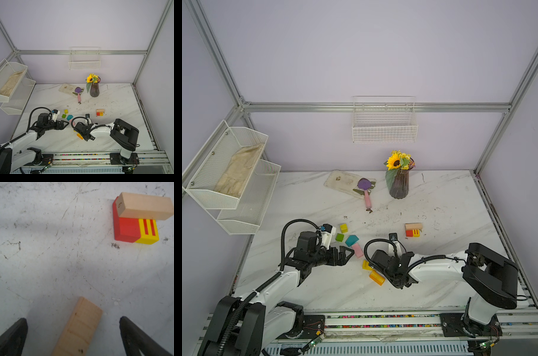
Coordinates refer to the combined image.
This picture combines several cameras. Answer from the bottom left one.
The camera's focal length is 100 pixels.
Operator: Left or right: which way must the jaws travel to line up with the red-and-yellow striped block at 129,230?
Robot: Right
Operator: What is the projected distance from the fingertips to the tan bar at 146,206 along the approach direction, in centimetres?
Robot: Roughly 8 cm
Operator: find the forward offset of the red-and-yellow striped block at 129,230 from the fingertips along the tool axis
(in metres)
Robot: Roughly 0.07 m
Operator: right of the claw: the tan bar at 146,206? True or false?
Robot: True
